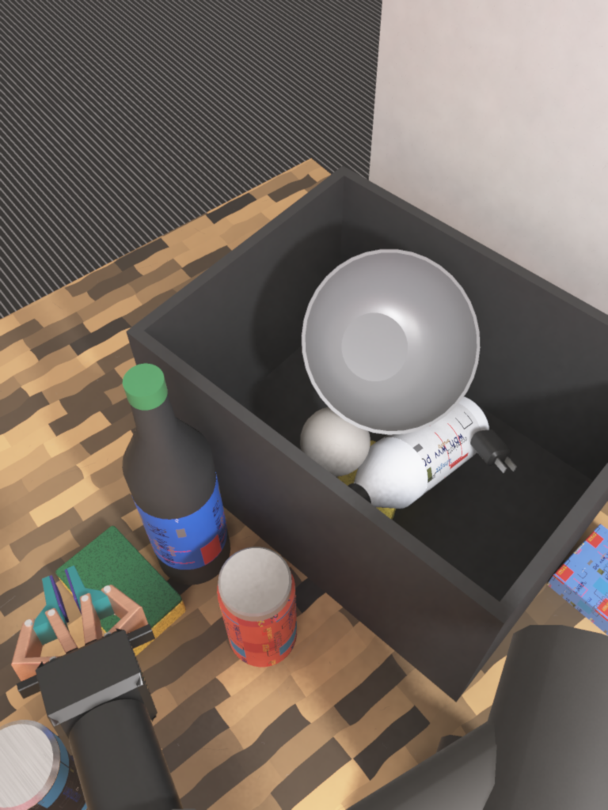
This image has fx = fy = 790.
The distance between the lens and the bowl at (x=390, y=342) is 0.77 meters.
From the lens, the spot at (x=241, y=398) is about 0.92 meters away.
Out of the bottle at (x=418, y=458) and the jar at (x=258, y=606), the one further from the camera is the bottle.
The distance separating the bowl at (x=390, y=342) and the jar at (x=258, y=606) is roughly 0.29 meters.
Judging by eye, the sponge at (x=127, y=577) is 0.77 meters from the camera.
Between the spot at (x=43, y=807) and the spot at (x=375, y=437), the one more in the foreground is the spot at (x=43, y=807).
The picture puts the spot at (x=343, y=531) at a depth of 0.65 meters.
Of the spot at (x=176, y=293) and the spot at (x=20, y=67), nearest the camera position is the spot at (x=176, y=293).
